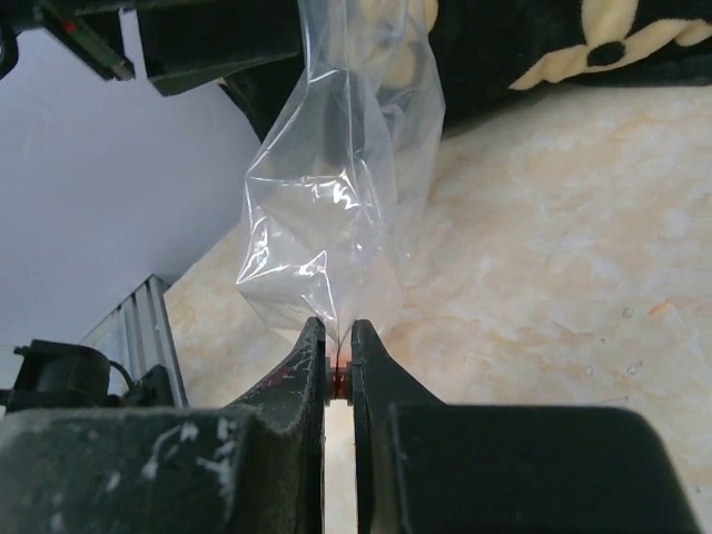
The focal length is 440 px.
Please tell me the depth of the spot at (217,126) as seen from the camera. (in m) Roughly 0.628m
Please tell me the depth of the spot at (614,191) as seen from the camera. (in m) Roughly 0.338m
Please tell me the depth of the spot at (480,59) as seen from the camera. (in m) Roughly 0.381m
Please tell me the depth of the spot at (39,376) as seen from the camera. (in m) Roughly 0.348m
